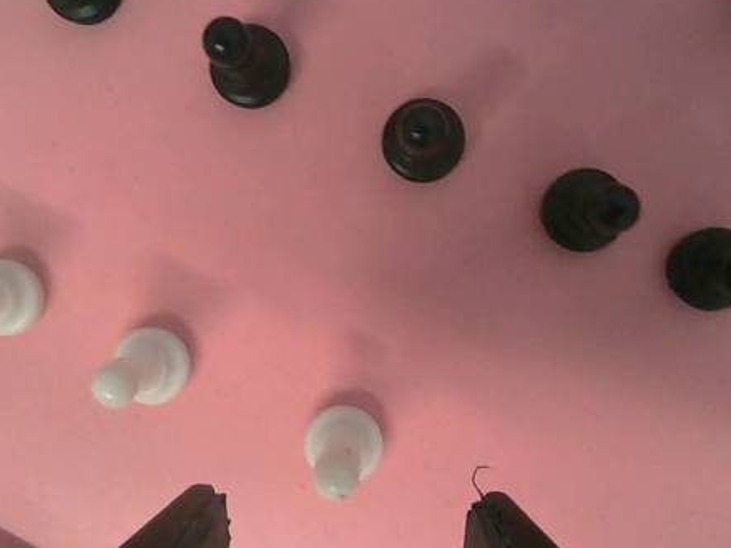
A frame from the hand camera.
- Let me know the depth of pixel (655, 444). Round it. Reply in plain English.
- Around 5 inches.
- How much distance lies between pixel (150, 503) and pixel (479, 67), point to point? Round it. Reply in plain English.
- About 4 inches apart.
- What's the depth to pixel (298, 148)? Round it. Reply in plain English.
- Somewhere near 5 inches.
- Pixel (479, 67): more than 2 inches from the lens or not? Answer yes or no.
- Yes
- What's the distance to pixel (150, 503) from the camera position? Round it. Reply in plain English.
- Roughly 5 inches.
